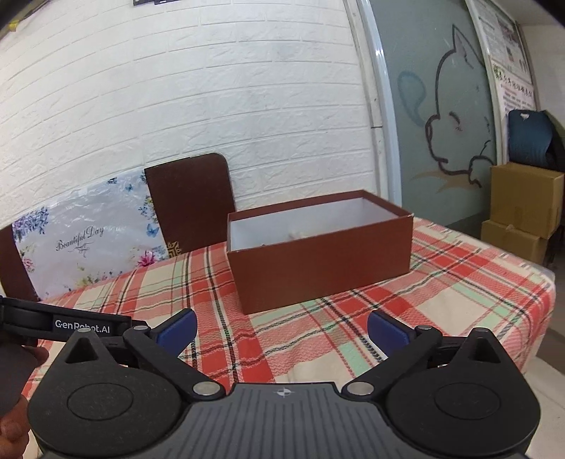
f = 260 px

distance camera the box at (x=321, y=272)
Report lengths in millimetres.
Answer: 335
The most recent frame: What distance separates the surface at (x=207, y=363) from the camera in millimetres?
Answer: 270
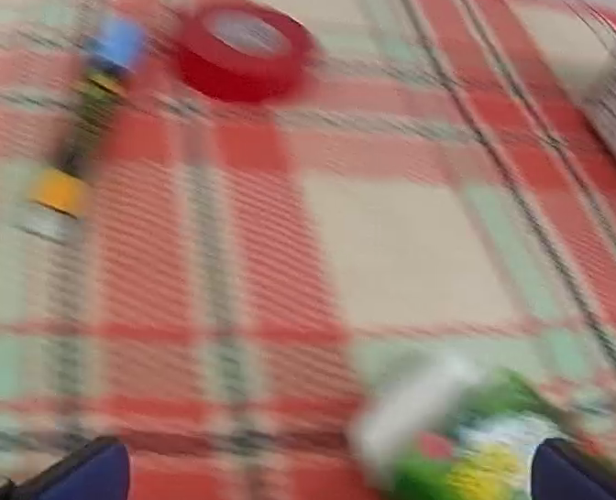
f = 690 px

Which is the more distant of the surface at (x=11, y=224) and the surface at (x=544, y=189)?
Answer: surface at (x=544, y=189)
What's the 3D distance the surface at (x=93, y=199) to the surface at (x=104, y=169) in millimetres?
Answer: 16
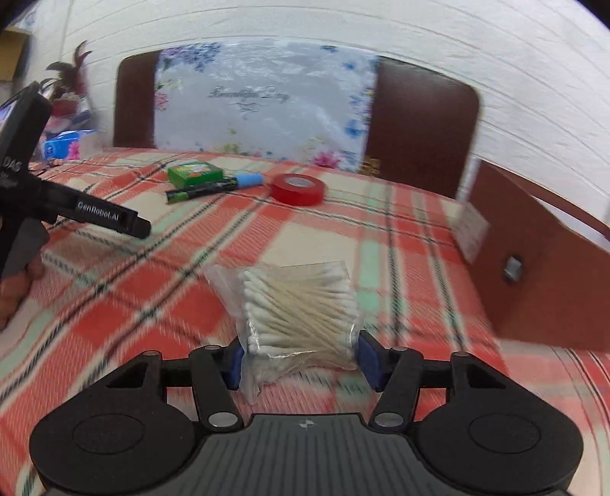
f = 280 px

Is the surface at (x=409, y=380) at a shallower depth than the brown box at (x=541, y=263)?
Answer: yes
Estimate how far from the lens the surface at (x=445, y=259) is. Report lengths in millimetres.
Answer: 261
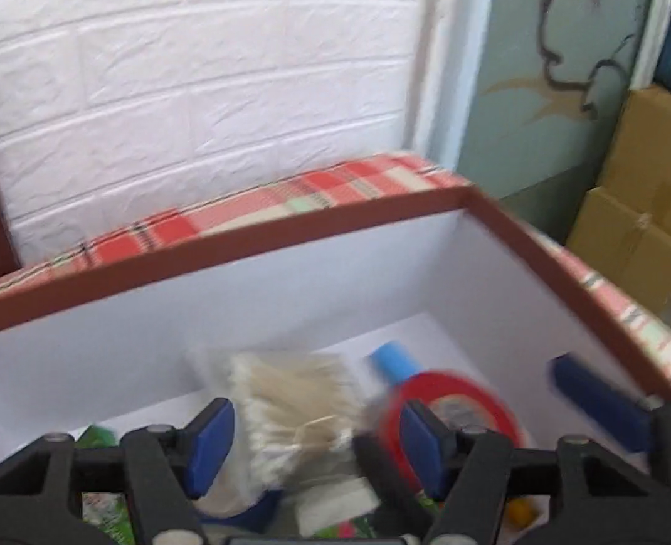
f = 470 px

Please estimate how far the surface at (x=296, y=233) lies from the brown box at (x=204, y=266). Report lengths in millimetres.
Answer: 42
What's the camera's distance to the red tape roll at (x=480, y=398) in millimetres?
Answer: 210
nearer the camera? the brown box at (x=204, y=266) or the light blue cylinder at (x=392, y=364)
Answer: brown box
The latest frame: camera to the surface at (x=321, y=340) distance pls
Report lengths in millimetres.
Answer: 255
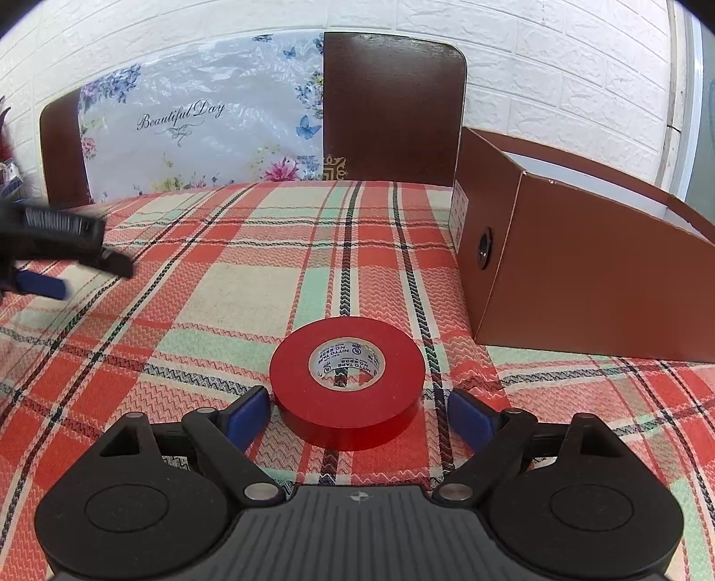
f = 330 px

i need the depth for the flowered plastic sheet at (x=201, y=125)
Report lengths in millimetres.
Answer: 387
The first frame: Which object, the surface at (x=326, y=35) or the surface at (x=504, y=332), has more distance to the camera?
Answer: surface at (x=326, y=35)
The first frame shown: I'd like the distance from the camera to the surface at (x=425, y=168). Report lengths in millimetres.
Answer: 841
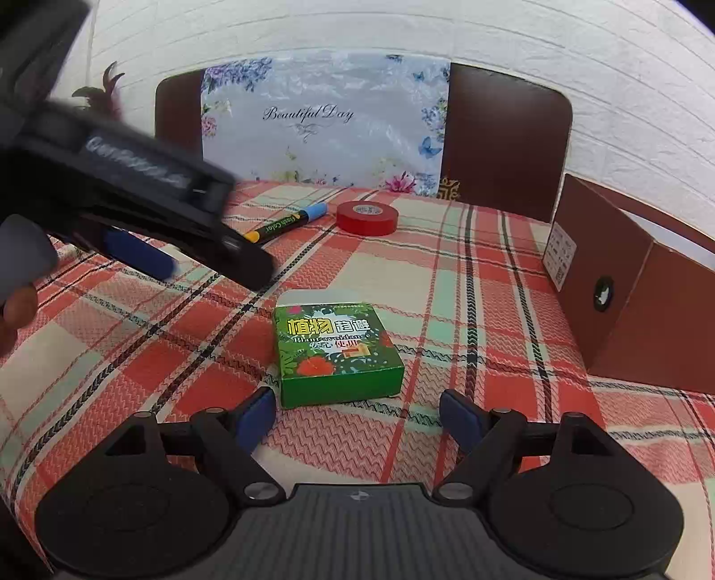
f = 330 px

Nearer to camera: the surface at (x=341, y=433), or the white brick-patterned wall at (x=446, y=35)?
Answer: surface at (x=341, y=433)
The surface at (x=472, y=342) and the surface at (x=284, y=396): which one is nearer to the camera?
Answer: surface at (x=284, y=396)
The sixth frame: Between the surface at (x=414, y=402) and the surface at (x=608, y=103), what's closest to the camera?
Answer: surface at (x=414, y=402)
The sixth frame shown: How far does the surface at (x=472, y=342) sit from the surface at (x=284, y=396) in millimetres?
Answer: 119
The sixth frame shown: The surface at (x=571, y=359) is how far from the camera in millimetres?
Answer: 188
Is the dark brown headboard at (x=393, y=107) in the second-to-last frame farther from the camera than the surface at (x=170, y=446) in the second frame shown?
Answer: yes
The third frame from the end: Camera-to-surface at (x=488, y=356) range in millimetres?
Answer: 240
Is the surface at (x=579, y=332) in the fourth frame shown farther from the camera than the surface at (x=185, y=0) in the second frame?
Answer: no
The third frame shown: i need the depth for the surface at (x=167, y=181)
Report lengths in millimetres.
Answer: 335
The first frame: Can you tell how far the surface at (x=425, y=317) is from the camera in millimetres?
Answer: 271
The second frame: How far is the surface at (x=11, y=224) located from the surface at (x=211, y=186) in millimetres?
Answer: 73
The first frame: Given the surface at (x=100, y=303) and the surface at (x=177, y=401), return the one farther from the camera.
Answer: surface at (x=100, y=303)
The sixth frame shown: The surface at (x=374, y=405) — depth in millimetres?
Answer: 160
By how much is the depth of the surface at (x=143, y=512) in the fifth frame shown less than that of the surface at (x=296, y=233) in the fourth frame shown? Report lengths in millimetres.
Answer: 153
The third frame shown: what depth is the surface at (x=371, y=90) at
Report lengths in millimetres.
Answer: 404
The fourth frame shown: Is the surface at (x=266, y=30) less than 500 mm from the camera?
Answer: yes
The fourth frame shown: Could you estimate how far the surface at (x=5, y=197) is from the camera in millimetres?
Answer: 277
